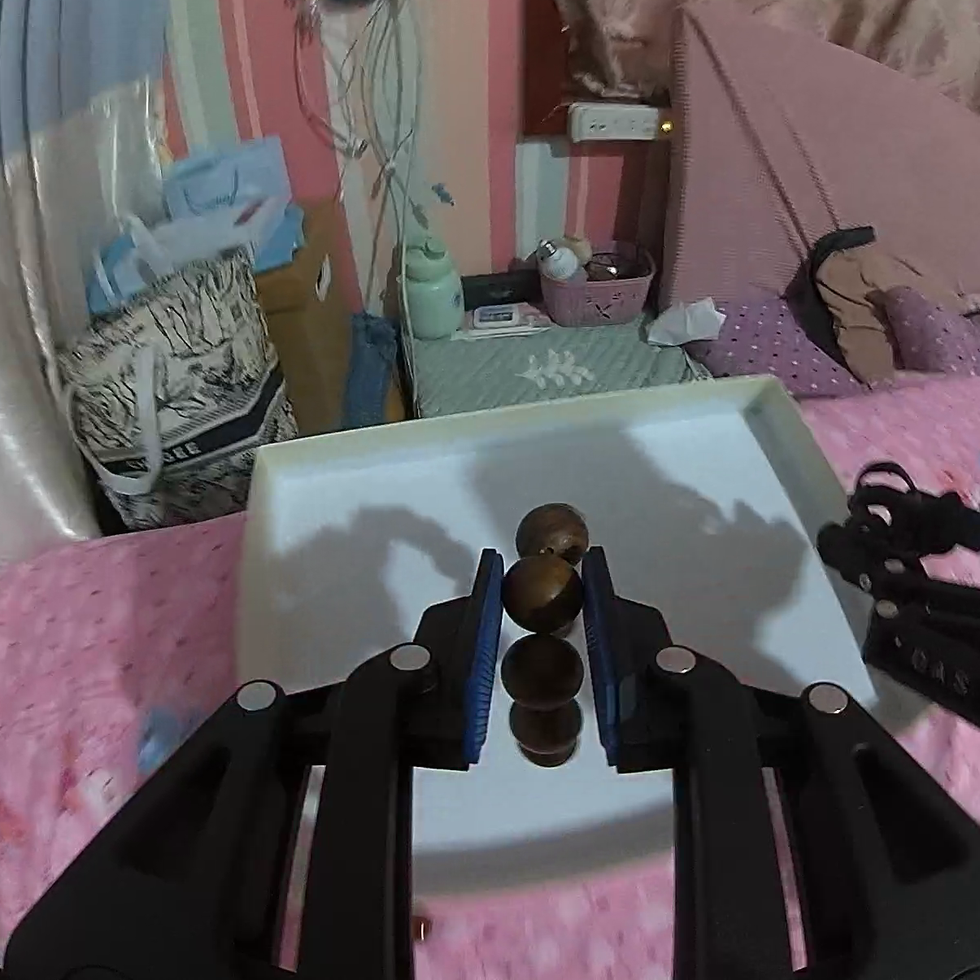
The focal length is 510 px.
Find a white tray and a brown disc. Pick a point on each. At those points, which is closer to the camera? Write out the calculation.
White tray: at (705, 485), depth ≈ 29.4 cm
Brown disc: at (542, 589), depth ≈ 11.1 cm
Depths: 11.1 < 29.4
Answer: brown disc
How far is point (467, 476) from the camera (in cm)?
29.1
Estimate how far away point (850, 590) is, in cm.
24.3
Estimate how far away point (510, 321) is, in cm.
87.0
